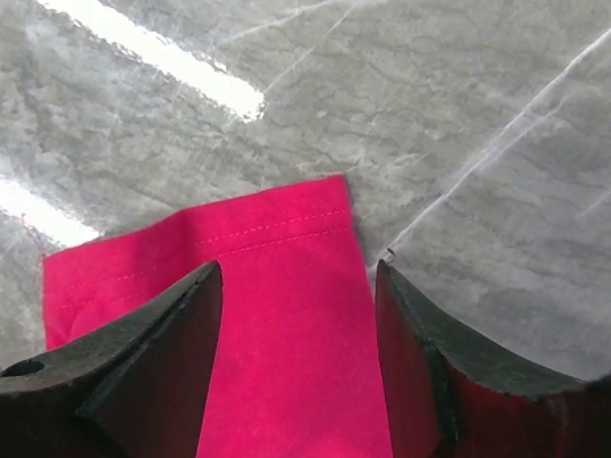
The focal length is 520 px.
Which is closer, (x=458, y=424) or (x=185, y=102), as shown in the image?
(x=458, y=424)

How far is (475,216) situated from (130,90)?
0.14 meters

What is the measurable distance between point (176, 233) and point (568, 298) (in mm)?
153

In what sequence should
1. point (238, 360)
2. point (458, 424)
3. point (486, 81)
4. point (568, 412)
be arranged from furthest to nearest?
point (238, 360)
point (486, 81)
point (458, 424)
point (568, 412)

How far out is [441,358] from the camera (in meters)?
0.08

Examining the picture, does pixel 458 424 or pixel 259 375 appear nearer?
pixel 458 424

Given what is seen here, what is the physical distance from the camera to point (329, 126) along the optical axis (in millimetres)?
195

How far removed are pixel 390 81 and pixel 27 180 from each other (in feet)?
0.49

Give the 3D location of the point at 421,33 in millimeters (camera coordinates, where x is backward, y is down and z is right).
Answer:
(-186, -71, 42)

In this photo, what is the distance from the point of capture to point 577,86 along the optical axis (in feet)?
0.60

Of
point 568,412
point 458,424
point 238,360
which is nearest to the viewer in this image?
point 568,412

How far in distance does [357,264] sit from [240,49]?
0.09 metres

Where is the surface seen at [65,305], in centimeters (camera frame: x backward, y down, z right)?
(-21.4, 3.1, -9.8)

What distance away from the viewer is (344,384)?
0.693 feet

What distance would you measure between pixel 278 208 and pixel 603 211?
0.12 metres

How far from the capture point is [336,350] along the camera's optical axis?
0.686ft

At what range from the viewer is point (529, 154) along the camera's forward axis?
0.19 m

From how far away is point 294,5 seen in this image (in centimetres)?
18.8

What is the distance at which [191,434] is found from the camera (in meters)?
0.12

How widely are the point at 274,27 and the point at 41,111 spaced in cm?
9.8

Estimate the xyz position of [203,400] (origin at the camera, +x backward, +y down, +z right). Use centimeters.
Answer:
(-12.8, 4.2, -2.5)

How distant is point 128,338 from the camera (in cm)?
9.3

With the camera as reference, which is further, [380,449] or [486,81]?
[380,449]
